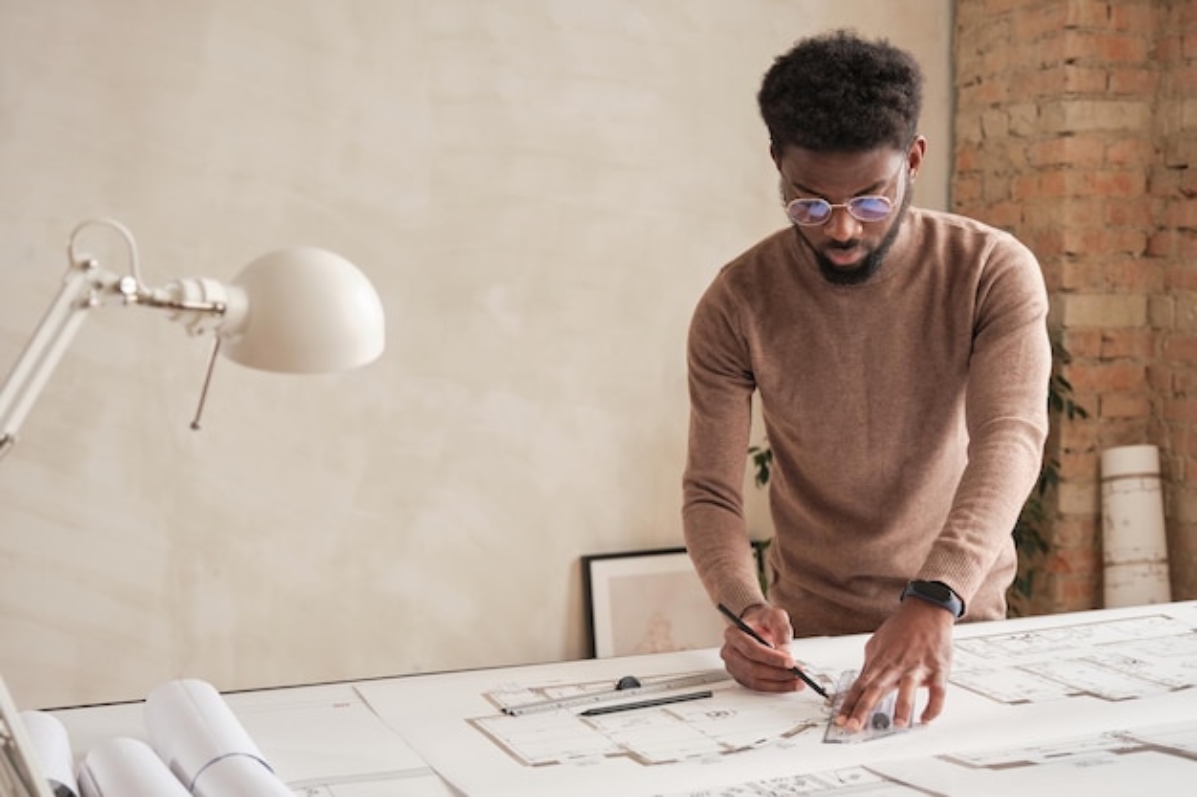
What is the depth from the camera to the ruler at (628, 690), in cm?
202.4
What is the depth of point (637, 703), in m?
1.972
